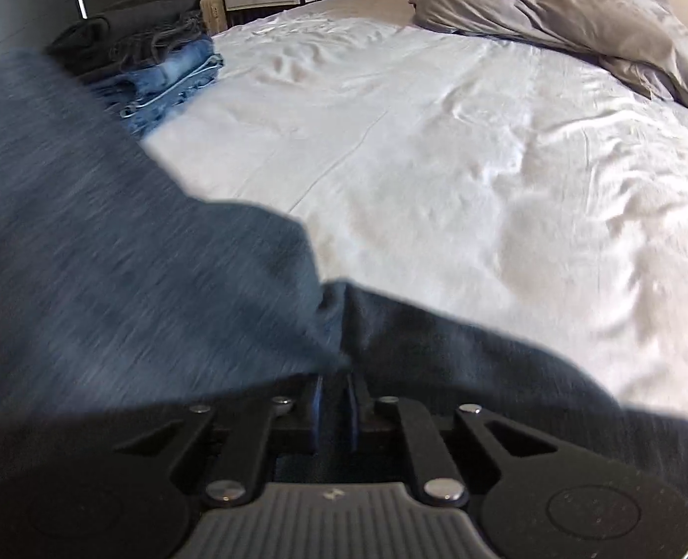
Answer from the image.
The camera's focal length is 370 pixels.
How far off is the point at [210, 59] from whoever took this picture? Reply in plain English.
From where the picture was taken, the point at [210, 59] is about 457 mm away.
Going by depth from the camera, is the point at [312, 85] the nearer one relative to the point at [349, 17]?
yes
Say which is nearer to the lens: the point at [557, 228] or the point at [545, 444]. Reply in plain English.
Of the point at [557, 228] and the point at [545, 444], the camera is closer to the point at [545, 444].
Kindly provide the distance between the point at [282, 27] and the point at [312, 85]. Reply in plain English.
The vector from the point at [282, 27] to the point at [312, 85] has a length of 566 mm.
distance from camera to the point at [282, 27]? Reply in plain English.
From the lens, the point at [282, 27] is about 818 mm away.
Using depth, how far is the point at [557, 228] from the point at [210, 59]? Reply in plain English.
Straight-line distance, the point at [557, 228] to the point at [210, 59]: 506 mm.
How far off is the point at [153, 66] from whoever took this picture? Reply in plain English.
The point at [153, 66] is at a depth of 353 mm.
